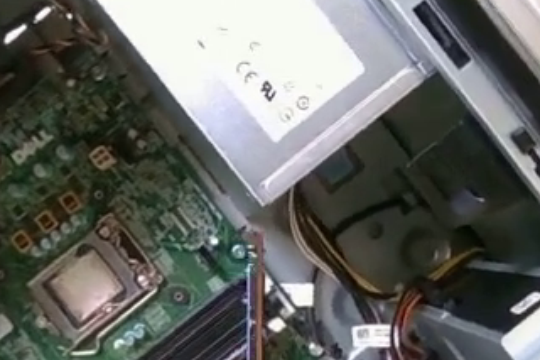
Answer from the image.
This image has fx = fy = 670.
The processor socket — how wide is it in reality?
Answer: Roughly 68 mm.
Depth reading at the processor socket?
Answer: Roughly 386 mm.
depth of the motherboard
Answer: Roughly 393 mm.
